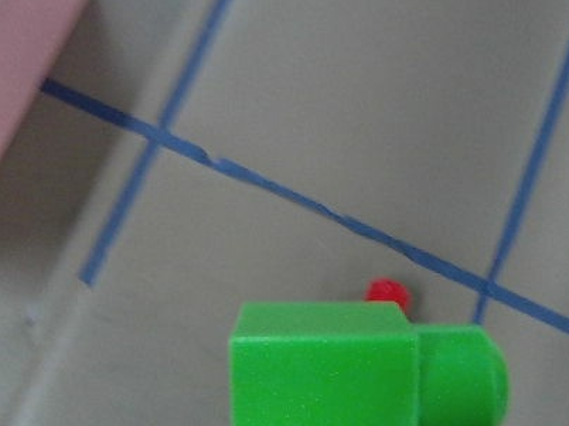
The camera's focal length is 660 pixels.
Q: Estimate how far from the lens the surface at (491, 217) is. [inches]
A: about 17.0 in
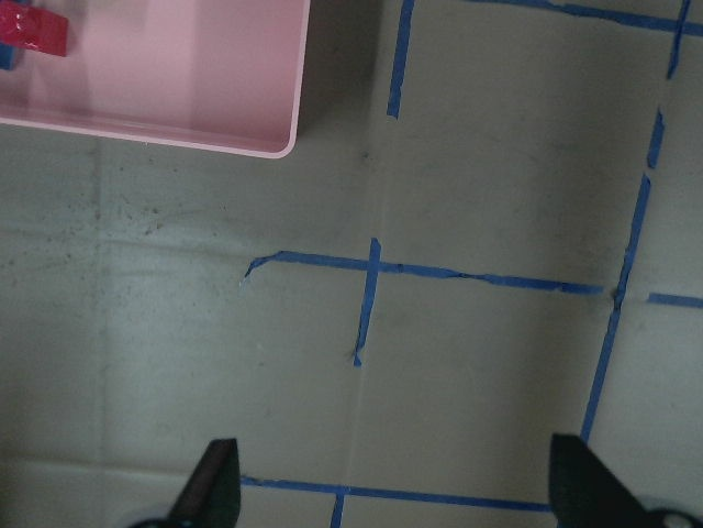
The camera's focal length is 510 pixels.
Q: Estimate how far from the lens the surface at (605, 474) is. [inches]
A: about 4.7 in
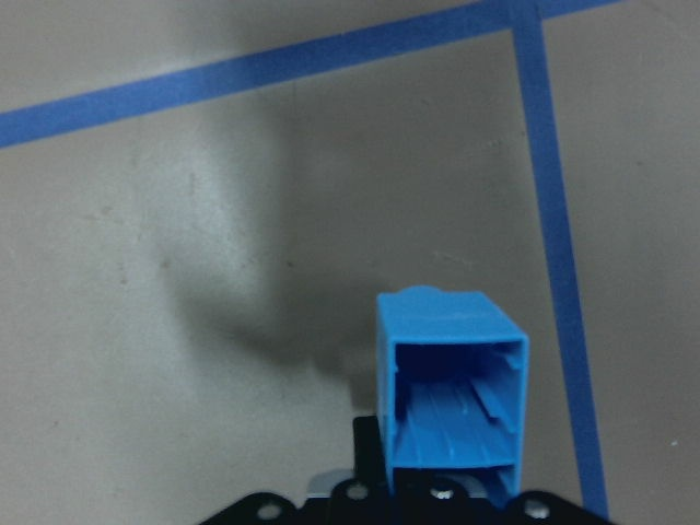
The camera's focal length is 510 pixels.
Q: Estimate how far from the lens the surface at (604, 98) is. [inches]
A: about 6.7 in
